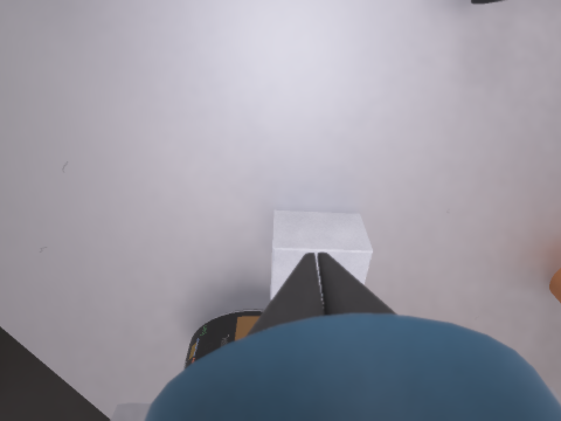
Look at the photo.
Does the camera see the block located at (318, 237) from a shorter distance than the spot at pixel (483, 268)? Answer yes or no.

yes

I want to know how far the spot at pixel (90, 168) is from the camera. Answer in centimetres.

about 15.5 cm

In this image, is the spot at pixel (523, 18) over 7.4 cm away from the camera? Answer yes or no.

yes

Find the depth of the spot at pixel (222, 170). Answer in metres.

about 0.155 m

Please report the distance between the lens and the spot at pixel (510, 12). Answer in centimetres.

about 11.9 cm

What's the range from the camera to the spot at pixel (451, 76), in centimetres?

about 13.2 cm

